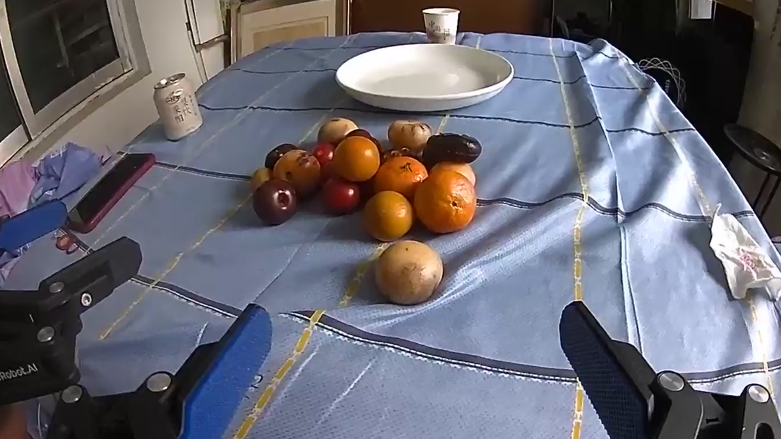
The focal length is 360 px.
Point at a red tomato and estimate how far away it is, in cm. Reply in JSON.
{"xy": [341, 195], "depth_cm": 28.8}
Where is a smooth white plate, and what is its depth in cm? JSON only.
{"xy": [406, 76], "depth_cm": 52.5}
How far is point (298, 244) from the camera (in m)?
0.264
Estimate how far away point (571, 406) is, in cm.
15.7
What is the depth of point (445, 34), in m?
0.638
